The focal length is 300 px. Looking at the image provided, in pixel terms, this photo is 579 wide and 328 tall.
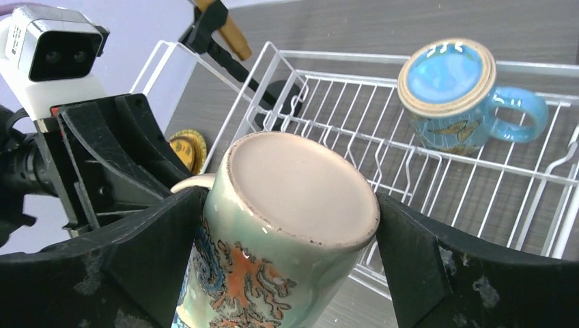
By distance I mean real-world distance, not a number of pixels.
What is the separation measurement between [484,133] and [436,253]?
0.28 m

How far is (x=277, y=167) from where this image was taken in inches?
4.94

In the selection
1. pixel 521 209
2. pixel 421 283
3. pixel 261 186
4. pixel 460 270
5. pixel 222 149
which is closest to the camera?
pixel 460 270

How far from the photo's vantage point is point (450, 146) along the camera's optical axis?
0.32m

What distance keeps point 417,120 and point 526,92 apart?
89 millimetres

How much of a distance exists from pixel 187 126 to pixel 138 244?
68.6 centimetres

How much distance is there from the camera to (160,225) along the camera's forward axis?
0.343 ft

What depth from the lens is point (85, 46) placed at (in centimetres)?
20.2

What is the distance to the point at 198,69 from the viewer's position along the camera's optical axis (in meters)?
0.79

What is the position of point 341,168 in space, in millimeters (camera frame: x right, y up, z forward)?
(24, -2, 140)

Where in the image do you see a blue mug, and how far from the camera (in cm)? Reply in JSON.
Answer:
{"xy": [447, 89], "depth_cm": 26.4}

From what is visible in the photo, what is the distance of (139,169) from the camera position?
8.06 inches

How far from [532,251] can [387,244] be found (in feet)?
0.98

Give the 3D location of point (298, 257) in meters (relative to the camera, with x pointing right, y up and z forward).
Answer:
(0.003, -0.033, 0.105)

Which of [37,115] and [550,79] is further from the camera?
[550,79]

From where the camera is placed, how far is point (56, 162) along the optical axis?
0.20 m

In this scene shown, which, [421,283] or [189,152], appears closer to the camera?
[421,283]

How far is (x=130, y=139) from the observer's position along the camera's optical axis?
225 millimetres
